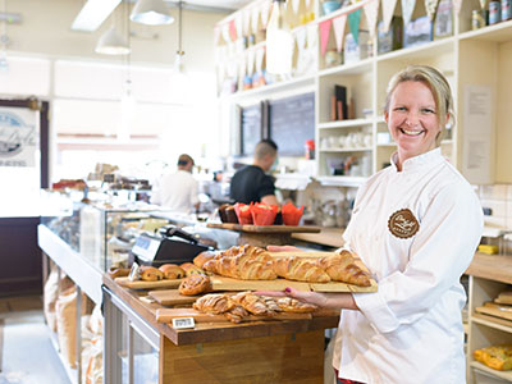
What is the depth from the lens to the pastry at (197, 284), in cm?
210.2
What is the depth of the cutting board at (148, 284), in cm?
232.6
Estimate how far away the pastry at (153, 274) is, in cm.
236.9
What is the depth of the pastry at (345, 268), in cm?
167.0
